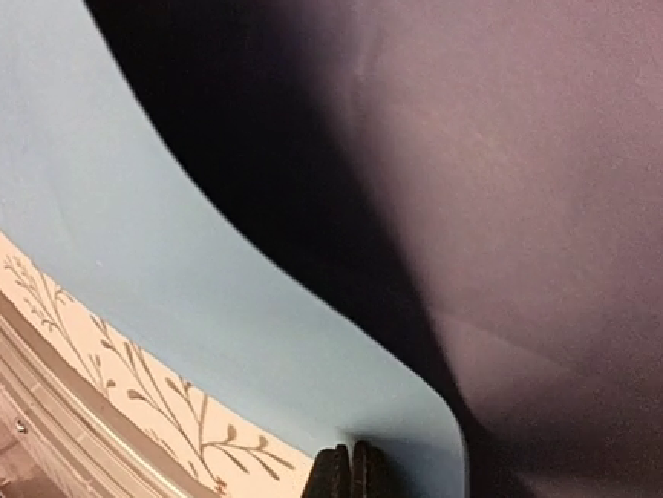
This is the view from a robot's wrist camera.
(1) Which would the camera see as farther away: the spot at pixel (x=345, y=376) or the spot at pixel (x=642, y=149)? Answer in a sentence.
Solution: The spot at pixel (x=345, y=376) is further away.
(2) Estimate how far from the lens the spot at pixel (x=83, y=163) is. In centimeters, please. Answer in a sentence.
Solution: It's about 10.3 cm away.
(3) Quick one: depth of the spot at pixel (x=149, y=2)? In centimeters, please. Tell me briefly.
Solution: Depth: 8.6 cm.
